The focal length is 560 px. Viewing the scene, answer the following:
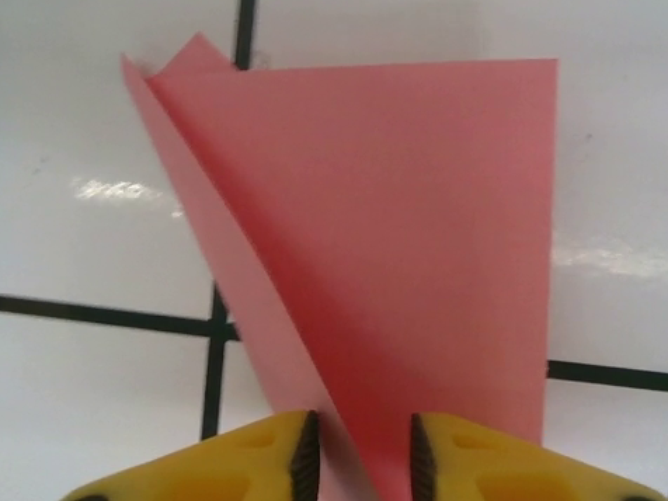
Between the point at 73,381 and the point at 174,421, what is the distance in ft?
0.078

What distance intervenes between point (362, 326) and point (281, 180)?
3.4 cm

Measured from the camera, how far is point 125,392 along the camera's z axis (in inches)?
4.83

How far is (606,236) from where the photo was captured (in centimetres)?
11.0

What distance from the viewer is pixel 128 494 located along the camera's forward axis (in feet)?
0.221

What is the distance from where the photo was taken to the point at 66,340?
123 mm

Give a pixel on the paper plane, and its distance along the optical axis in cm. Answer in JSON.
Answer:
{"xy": [402, 218], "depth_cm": 11.1}

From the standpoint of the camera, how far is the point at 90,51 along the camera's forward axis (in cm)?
11.6

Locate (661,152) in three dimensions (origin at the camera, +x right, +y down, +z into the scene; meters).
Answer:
(0.066, -0.020, 0.107)

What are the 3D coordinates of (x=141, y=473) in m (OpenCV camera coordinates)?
(-0.025, 0.029, 0.073)

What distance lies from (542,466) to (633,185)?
2.55 inches

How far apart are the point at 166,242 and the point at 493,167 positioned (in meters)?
0.069

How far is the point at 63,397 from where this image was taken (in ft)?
0.407

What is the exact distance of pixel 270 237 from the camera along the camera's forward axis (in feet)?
0.369

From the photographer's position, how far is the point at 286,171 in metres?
0.113
